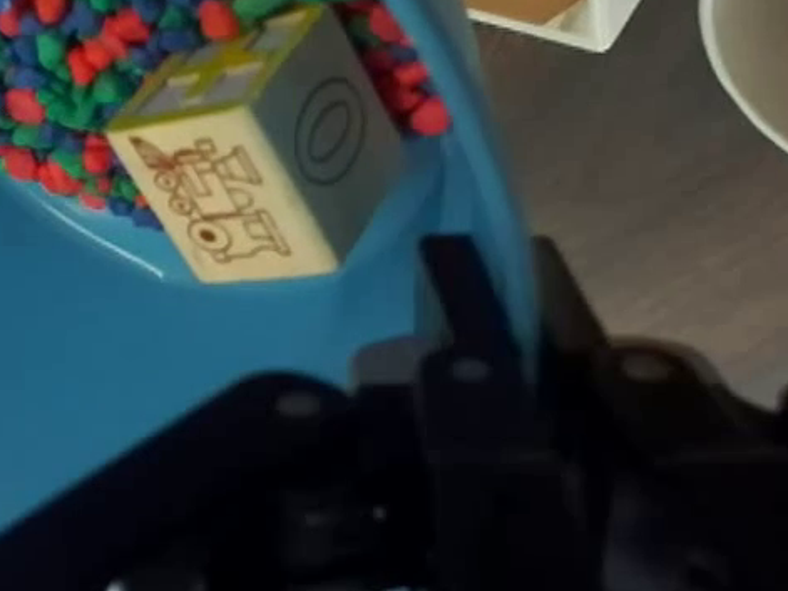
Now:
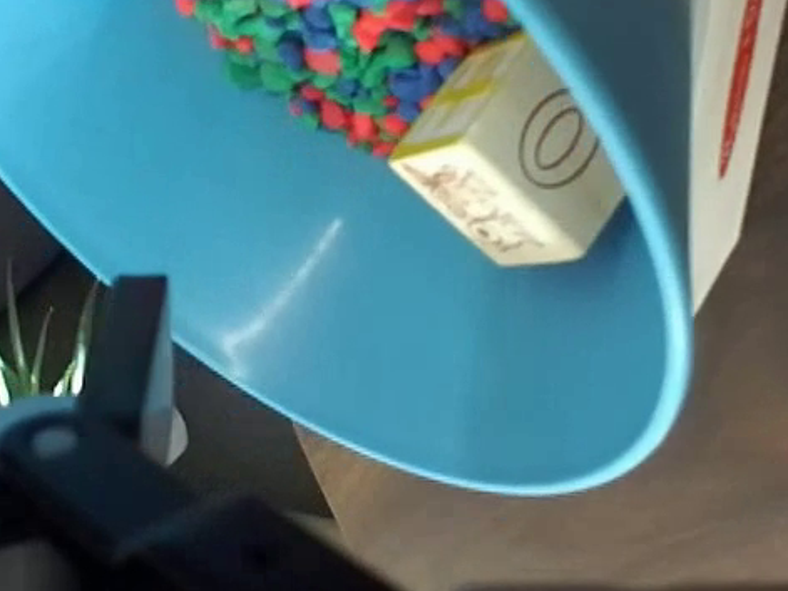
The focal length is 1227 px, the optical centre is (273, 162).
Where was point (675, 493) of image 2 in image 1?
[690, 138]
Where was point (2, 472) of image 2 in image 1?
on the gripper
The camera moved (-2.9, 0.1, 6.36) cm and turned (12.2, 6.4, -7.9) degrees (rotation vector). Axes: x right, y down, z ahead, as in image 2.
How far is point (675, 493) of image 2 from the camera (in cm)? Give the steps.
Match in image 1: (690, 138)
Lens distortion: small
Without the rotation = (690, 138) rotated by (-12.2, -6.4, 7.9) degrees = (531, 447)
Shift in x = 531 - 675 = -144 px
Pixels from centre = 531 - 273 = 258 px
Depth = (focal length · move right - pixels from centre · move ahead) / shift = (1227 · (-2.9) - 258 · 6.36) / (-144) = (-3558.3 - 1640.88) / (-144) = -5199.18 / (-144) = 36.1 cm
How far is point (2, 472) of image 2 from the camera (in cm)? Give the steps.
Match in image 1: it moves with the camera, so can't triangulate
Depth by eye ≈ 11.1 cm
